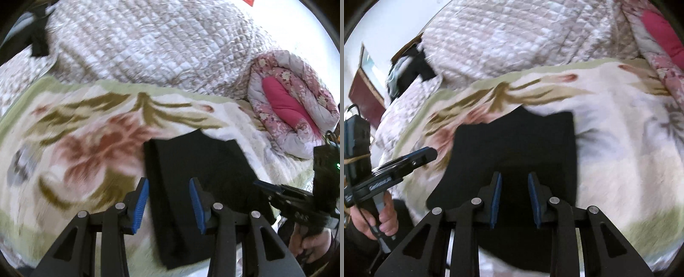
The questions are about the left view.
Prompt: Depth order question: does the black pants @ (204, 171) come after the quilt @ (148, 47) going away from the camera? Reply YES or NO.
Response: NO

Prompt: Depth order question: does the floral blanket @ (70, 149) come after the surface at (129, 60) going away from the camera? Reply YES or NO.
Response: NO

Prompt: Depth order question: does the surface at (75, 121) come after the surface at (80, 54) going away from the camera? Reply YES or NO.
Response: NO

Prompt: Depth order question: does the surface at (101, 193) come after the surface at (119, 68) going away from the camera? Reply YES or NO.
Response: NO

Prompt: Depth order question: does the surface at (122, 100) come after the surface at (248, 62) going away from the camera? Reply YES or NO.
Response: NO

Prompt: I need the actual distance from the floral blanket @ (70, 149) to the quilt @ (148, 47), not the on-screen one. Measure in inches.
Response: 15.6 in

